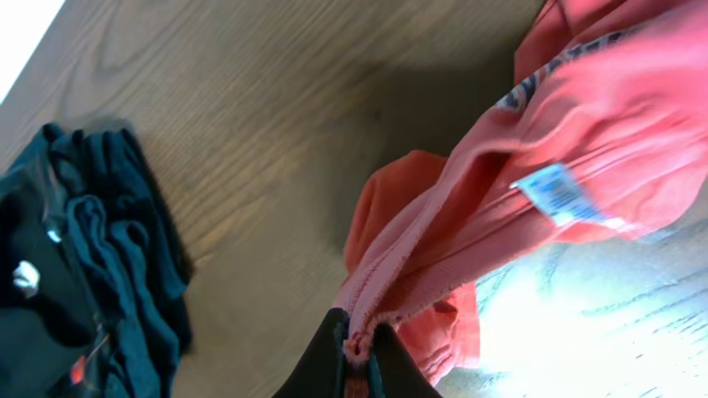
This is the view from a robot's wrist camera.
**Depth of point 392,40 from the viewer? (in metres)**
0.299 metres

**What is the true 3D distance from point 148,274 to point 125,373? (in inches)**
3.7 inches

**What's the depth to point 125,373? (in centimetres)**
33.1 centimetres

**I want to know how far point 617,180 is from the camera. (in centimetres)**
21.3 centimetres

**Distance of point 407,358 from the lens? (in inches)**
2.6 inches

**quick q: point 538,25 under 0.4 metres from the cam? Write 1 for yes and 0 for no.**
1

